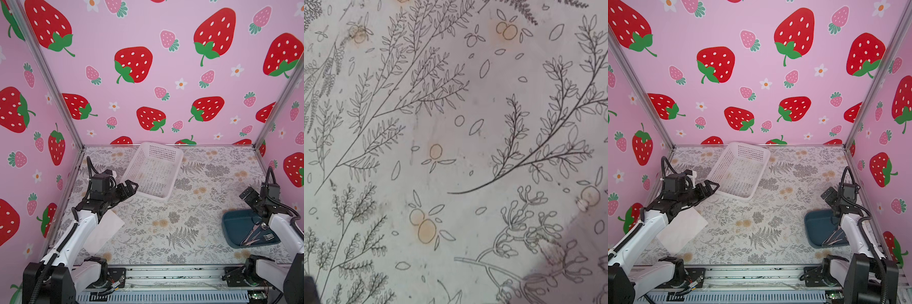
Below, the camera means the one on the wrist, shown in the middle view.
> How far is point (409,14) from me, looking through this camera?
22.2 centimetres or so.
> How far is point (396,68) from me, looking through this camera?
22.5 centimetres or so.
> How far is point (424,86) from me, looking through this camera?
21.4 centimetres or so.
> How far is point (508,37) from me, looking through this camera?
19.0 centimetres or so.
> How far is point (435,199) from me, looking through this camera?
20.7 centimetres or so.
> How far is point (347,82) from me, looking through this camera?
24.3 centimetres or so.
